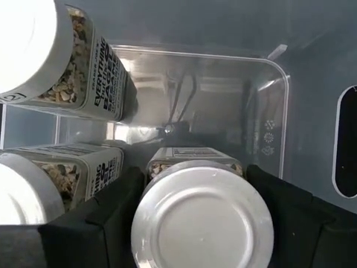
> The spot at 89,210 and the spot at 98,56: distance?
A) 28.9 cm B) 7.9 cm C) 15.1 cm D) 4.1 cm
B
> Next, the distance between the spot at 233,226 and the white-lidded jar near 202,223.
0.9 cm
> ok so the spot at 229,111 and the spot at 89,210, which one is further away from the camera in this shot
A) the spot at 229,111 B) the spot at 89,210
A
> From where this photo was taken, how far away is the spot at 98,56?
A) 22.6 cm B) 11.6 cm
B
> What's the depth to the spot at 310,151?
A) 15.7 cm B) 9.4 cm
A
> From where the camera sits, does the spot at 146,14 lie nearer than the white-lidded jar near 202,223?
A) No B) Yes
A
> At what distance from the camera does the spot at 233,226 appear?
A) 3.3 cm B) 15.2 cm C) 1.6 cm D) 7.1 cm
D
